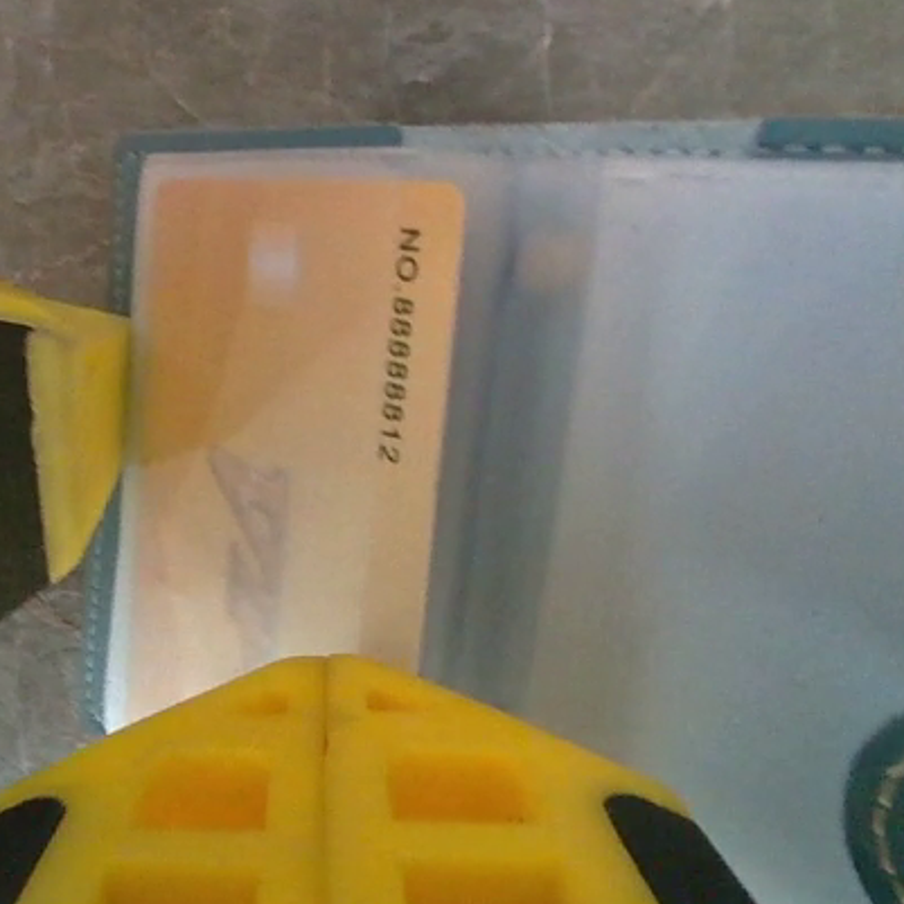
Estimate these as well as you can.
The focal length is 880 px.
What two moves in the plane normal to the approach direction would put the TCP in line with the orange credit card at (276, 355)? Left by 0.7 cm; up by 2.7 cm
